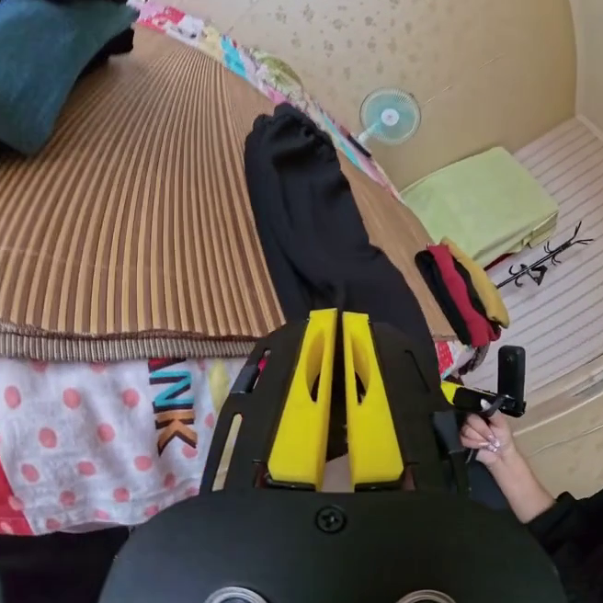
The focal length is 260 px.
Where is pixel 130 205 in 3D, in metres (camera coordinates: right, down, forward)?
(-0.138, -0.076, 0.178)

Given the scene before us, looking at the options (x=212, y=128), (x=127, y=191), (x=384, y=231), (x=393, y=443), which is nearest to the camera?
(x=393, y=443)

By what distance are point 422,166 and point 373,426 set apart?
2731mm

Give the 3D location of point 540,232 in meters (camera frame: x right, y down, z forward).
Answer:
(2.235, -0.725, 1.742)

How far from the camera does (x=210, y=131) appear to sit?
31.6 centimetres

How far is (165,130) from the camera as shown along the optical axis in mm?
250

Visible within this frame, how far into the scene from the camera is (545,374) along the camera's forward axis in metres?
1.737

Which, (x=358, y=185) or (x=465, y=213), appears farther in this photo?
(x=465, y=213)

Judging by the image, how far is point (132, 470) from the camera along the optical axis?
0.114 m

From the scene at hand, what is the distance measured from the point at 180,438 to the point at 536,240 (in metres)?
2.986

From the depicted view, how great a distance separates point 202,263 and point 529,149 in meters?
3.618

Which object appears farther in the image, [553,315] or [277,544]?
[553,315]

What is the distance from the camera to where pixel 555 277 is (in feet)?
5.714

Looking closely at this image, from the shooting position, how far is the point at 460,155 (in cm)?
207.3

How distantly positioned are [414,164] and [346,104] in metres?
0.973

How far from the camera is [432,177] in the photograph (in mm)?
2240

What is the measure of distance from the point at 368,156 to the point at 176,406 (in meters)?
1.825

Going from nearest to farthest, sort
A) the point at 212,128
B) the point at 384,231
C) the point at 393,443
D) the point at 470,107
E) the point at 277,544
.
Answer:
the point at 277,544 → the point at 393,443 → the point at 212,128 → the point at 384,231 → the point at 470,107

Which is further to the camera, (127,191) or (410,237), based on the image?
(410,237)

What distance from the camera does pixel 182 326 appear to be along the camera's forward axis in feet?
0.536

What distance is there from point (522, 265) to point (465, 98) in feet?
5.393

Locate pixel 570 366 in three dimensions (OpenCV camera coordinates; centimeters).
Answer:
(258.3, 60.1, 156.2)

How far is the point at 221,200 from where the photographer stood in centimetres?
25.8
